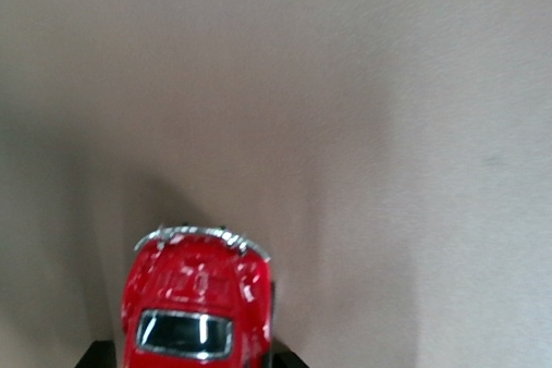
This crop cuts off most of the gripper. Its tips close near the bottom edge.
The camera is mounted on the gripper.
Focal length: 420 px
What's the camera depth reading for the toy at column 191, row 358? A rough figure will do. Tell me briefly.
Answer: 11 cm from the camera.
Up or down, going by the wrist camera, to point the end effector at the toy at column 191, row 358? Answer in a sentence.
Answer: Go up to aim at the toy at column 191, row 358.
